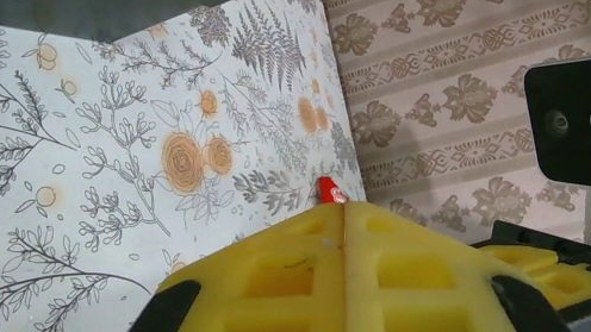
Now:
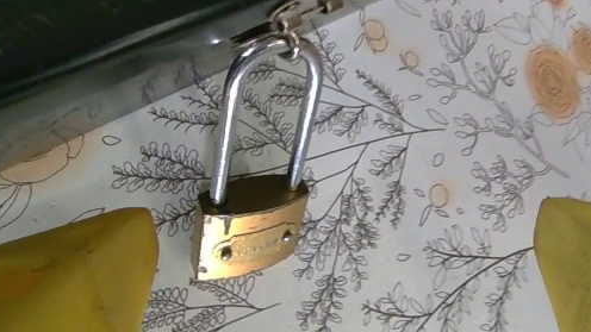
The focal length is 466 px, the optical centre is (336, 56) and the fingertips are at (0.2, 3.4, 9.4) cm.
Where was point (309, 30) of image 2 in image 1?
out of view
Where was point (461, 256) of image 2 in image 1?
[44, 254]
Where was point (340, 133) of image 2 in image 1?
out of view
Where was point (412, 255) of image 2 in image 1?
out of view
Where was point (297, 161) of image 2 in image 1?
out of view
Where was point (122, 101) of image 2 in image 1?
out of view
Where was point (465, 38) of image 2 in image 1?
[122, 97]
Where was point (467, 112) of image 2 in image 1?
[101, 147]
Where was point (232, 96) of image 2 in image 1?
out of view
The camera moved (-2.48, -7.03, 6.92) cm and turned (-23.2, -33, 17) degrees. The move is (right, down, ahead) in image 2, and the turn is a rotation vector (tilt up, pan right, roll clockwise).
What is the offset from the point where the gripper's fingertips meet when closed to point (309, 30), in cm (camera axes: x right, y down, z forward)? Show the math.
Match in image 1: out of view, so can't triangulate
Depth by eye ≈ 17.0 cm
Right of the camera = (x − centre x) × depth ÷ focal length = (309 − 336) × 17.0 ÷ 466 = -1.0 cm
Down from the camera = (y − centre y) × depth ÷ focal length = (30 − 56) × 17.0 ÷ 466 = -0.9 cm
From the fingertips = (right, down, depth) − fingertips = (-1.0, -0.9, 17.0) − (0.2, 3.4, 9.4) = (-1.2, -4.3, 7.6) cm
Would closing now pinch that exact spot? no
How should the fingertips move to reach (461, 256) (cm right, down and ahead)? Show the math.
Match in image 1: (44, 254)
Lens distortion: small
Without the rotation = (44, 254) rotated by (23.2, 33, -17) degrees = (382, 65)
Parallax in y = 65 − 256 = -191 px
Pixels from centre = 65 − 56 = 9 px
Depth = (focal length × move down − pixels from centre × move ahead) ÷ parallax = (466 × (-7.03) − 9 × 6.92) ÷ (-191) = (-3275.98 − 62.28) ÷ (-191) = -3338.26 ÷ (-191) = 17.5 cm
Right of the camera = (x − centre x) × depth ÷ focal length = (461 − 336) × 17.5 ÷ 466 = 4.7 cm
Down from the camera = (y − centre y) × depth ÷ focal length = (256 − 56) × 17.5 ÷ 466 = 7.5 cm
From the fingertips = (right, down, depth) − fingertips = (4.7, 7.5, 17.5) − (0.2, 3.4, 9.4) = (4.5, 4.1, 8.1) cm
Would closing now pinch that exact spot? no
